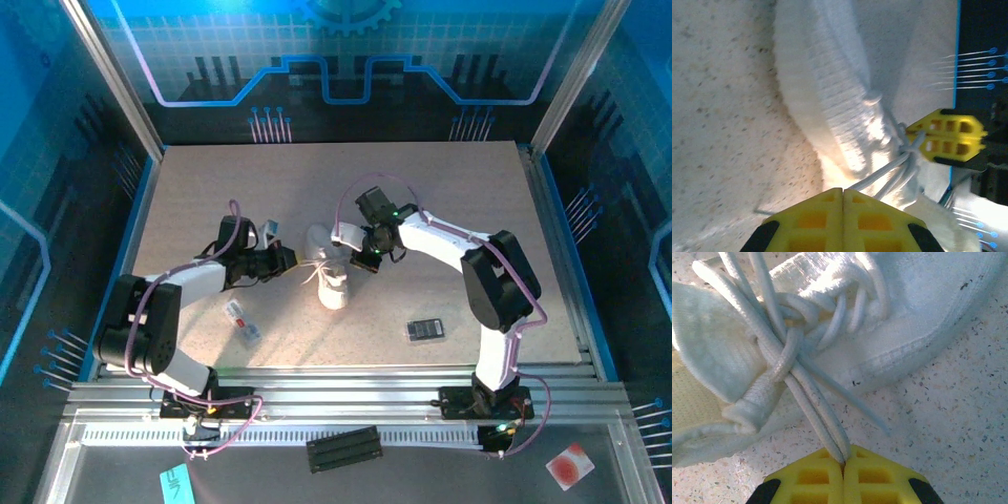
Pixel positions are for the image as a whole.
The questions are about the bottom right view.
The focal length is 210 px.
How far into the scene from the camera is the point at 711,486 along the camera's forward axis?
14.0 centimetres

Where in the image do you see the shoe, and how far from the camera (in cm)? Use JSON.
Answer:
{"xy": [924, 315], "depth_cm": 11.2}

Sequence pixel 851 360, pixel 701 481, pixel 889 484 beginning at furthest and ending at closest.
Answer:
pixel 701 481 > pixel 851 360 > pixel 889 484

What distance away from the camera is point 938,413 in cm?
14.2

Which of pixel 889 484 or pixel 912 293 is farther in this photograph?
pixel 912 293

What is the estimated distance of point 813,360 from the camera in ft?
0.350

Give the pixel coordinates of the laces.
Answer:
(803, 384)

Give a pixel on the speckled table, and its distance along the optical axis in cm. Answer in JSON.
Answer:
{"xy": [966, 425], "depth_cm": 14.2}

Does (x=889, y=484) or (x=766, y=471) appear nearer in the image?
(x=889, y=484)

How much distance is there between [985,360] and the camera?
14.3cm

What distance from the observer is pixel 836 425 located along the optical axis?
77 mm

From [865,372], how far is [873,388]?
23 millimetres

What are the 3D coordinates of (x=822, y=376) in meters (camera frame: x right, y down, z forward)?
(-0.008, -0.002, 0.091)

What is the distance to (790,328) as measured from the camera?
7.9cm

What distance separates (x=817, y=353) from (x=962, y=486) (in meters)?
0.135

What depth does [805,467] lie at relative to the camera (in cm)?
7.2

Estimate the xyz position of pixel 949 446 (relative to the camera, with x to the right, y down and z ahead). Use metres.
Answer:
(0.076, 0.047, 0.142)

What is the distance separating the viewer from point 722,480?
0.140 meters

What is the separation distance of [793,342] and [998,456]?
0.520 ft

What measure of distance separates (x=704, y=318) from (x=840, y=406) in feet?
0.305
